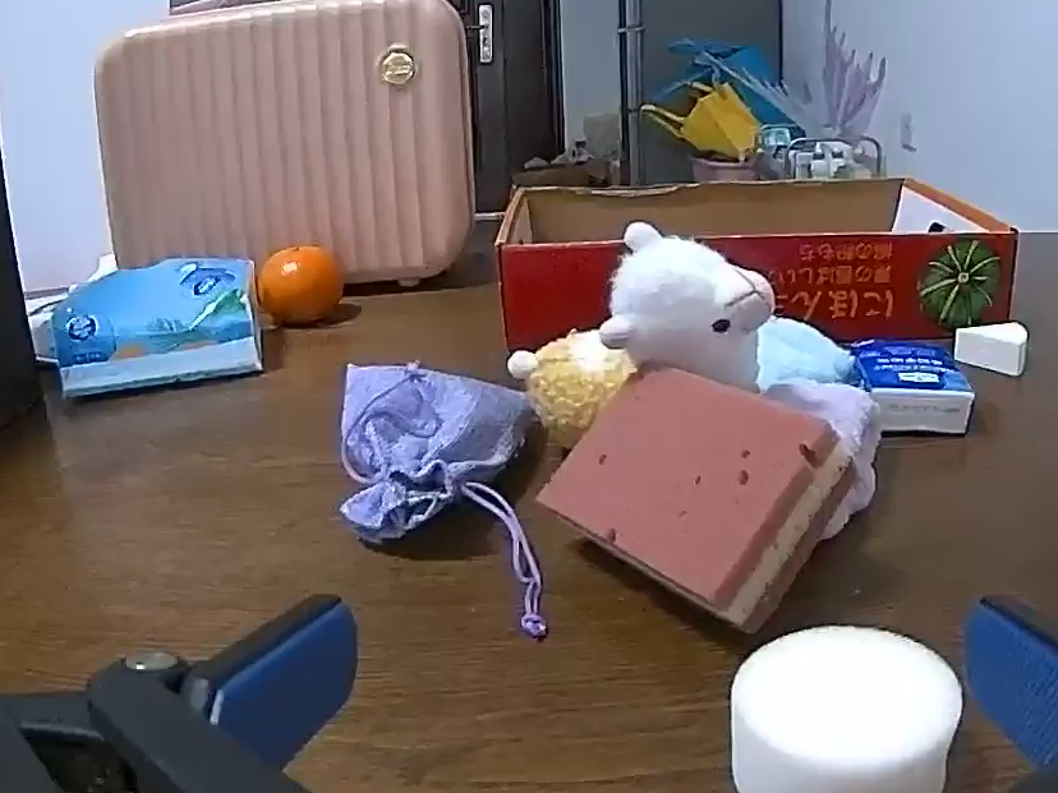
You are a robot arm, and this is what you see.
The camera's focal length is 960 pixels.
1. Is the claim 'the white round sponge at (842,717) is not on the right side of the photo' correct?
no
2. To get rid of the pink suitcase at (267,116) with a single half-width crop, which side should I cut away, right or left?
left
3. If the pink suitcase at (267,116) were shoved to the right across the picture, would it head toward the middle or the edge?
the middle
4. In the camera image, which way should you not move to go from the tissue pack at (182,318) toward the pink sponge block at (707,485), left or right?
left
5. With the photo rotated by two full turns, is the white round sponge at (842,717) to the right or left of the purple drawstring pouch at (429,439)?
right
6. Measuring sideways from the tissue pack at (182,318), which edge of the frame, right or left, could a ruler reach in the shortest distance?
left
